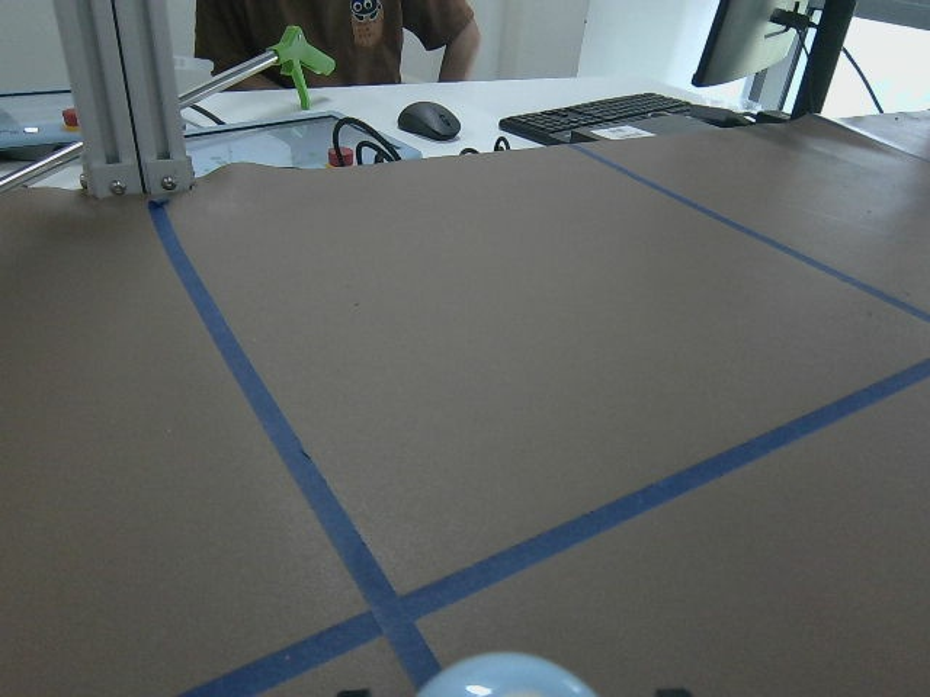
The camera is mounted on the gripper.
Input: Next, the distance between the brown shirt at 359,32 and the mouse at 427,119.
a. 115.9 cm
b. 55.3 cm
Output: b
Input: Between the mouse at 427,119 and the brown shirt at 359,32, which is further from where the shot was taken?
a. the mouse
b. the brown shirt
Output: b
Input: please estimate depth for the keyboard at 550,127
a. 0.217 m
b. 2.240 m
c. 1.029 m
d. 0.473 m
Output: c
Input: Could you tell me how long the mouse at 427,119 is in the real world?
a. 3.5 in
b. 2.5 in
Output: a
